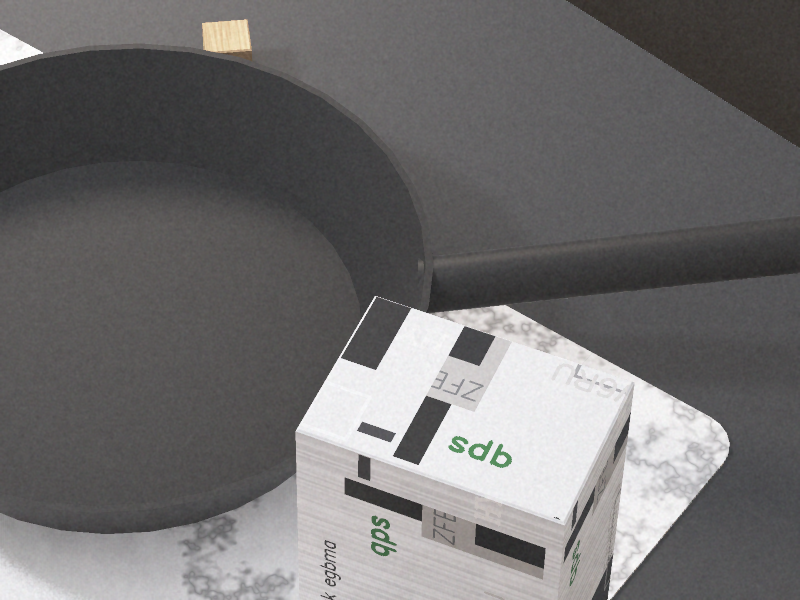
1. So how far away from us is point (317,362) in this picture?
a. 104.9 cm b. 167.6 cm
a. 104.9 cm
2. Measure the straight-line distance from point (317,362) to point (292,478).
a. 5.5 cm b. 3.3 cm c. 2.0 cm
a. 5.5 cm
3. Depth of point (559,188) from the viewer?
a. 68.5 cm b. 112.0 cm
b. 112.0 cm
